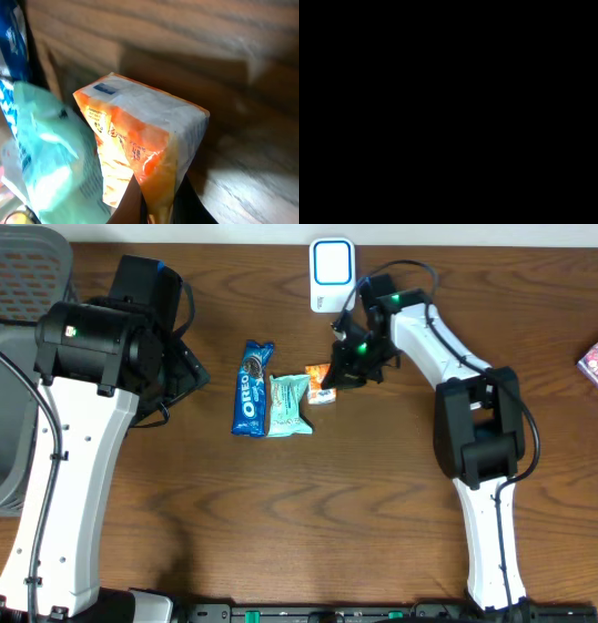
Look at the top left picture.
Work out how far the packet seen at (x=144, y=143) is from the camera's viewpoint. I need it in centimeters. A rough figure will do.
~7 cm

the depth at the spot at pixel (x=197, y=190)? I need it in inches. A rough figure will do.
~4 in

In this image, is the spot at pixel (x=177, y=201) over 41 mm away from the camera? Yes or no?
yes

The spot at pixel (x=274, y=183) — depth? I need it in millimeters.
~74 mm

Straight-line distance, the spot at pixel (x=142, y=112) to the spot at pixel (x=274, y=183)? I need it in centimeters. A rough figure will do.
~6 cm

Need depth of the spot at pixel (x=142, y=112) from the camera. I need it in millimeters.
~73 mm

